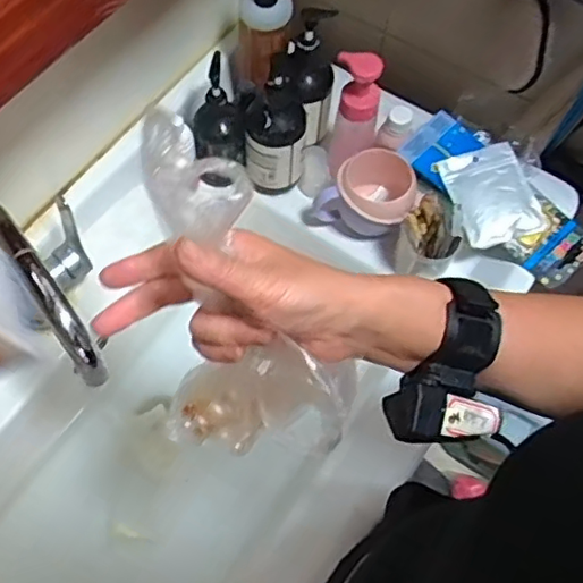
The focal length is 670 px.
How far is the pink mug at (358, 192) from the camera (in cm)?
81.9
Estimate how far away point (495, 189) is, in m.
0.775
